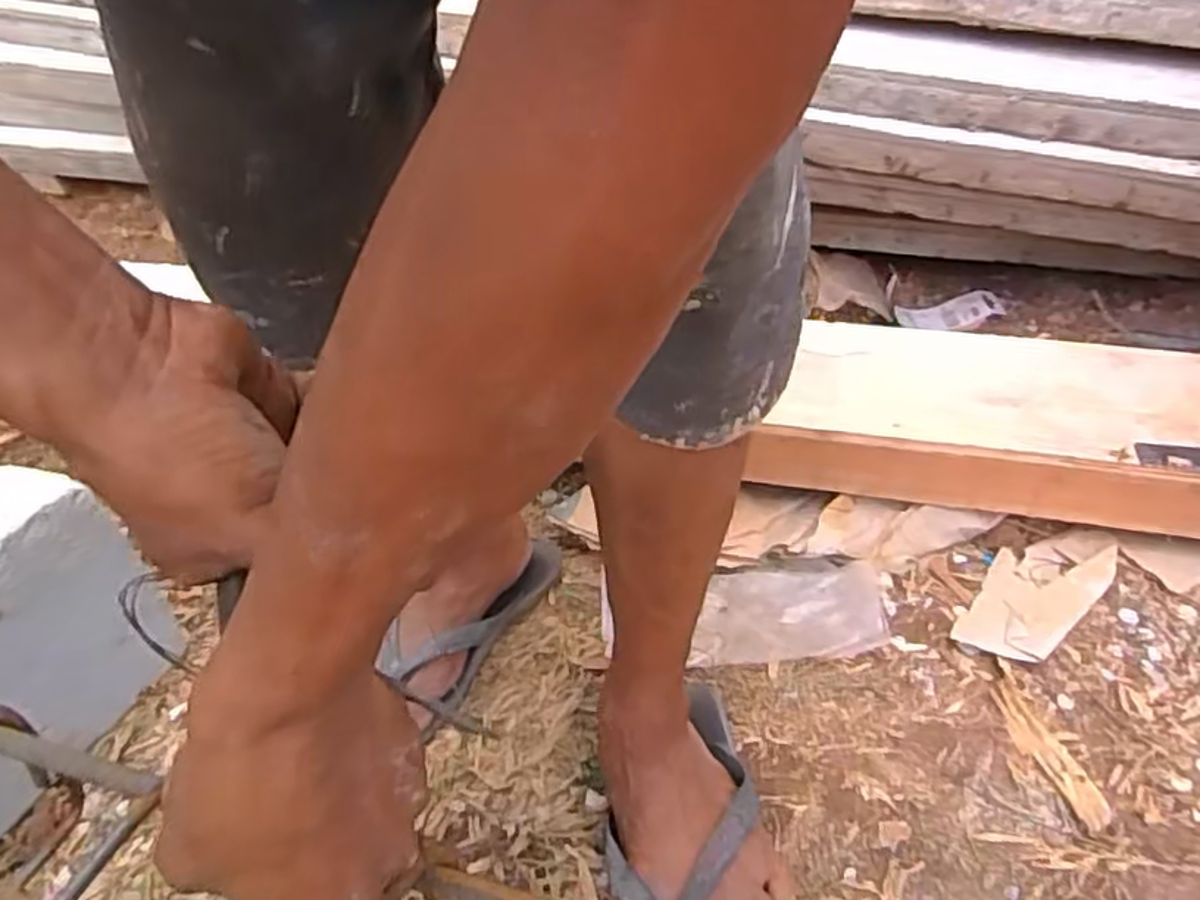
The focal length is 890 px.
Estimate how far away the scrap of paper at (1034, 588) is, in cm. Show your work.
Edge pixels: (1086, 530), (987, 653)
Actual size ≈ 13.1 cm
Size in pixels = √((1086 − 987)² + (653 − 530)²) = 158 px
Depth = focal length × actual size / size in pixels = 890 × 13.1 / 158 = 73.8 cm
